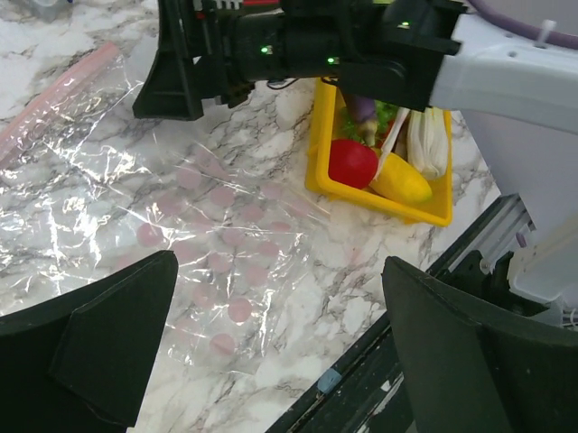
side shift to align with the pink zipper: 252 millimeters to the left
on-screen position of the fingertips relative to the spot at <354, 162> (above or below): below
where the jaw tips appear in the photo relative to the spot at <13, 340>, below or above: above
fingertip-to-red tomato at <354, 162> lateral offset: 87 millimeters to the right
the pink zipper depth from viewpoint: 349 millimeters
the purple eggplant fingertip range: 387 millimeters
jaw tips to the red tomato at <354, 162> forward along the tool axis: 264 millimeters
